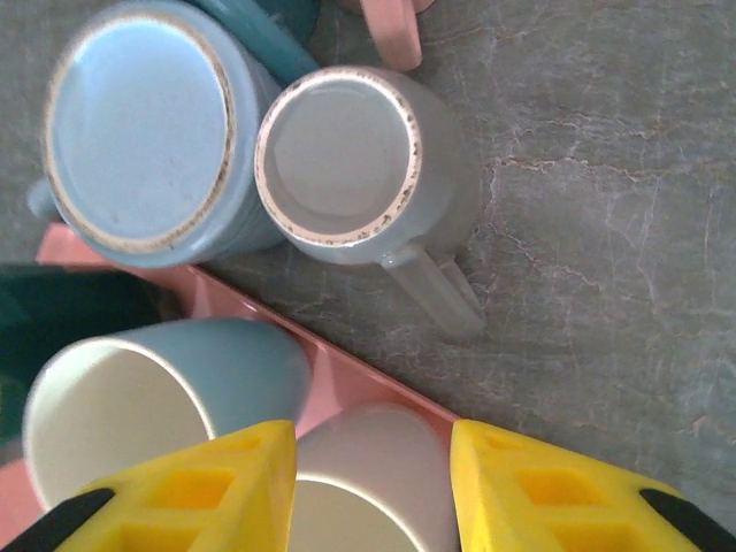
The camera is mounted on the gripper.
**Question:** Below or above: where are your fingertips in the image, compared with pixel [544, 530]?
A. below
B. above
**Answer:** B. above

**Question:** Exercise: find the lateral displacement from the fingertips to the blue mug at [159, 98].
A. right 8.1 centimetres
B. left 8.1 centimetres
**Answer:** B. left 8.1 centimetres

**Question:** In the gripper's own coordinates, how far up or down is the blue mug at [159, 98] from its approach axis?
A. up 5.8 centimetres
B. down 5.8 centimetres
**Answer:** A. up 5.8 centimetres

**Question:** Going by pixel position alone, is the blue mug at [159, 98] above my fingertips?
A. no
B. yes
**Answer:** B. yes

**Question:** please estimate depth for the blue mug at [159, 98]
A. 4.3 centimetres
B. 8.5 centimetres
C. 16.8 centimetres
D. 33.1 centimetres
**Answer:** C. 16.8 centimetres

